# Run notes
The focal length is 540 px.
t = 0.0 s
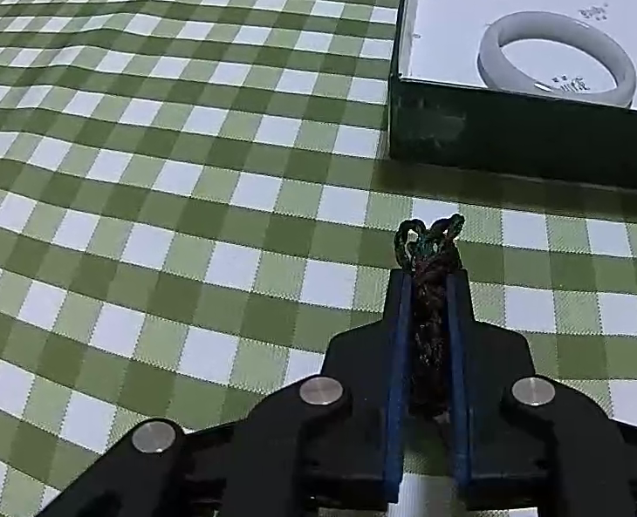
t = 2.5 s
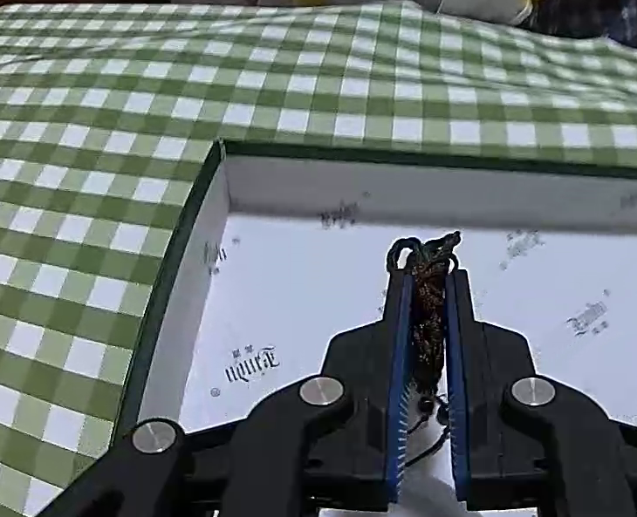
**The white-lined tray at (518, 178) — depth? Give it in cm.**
19.8 centimeters

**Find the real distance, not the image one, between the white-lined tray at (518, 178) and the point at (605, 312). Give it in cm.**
6.4 centimeters

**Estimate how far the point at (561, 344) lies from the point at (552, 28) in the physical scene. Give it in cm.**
36.5 centimeters

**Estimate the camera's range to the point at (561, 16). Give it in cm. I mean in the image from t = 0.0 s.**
20.7 centimeters

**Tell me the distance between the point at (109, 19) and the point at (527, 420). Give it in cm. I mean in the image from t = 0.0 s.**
25.2 centimeters

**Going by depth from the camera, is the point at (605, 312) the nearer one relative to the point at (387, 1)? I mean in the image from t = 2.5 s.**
yes

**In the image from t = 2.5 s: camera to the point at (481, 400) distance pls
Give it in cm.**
7.7 centimeters

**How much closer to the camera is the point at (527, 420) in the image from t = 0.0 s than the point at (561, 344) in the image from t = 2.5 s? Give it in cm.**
11.0 centimeters

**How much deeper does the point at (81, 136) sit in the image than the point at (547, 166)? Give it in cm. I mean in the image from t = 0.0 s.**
2.6 centimeters

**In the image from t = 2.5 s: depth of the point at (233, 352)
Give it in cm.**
18.4 centimeters

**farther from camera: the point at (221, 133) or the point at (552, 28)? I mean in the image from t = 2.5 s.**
the point at (552, 28)

